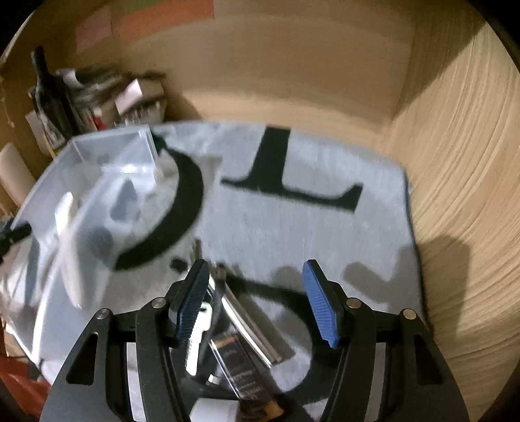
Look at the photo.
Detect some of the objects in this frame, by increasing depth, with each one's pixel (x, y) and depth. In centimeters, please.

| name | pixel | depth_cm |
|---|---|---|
| silver metal rod | [239, 317] | 13.9 |
| white key | [202, 324] | 14.0 |
| small white box | [139, 91] | 25.6 |

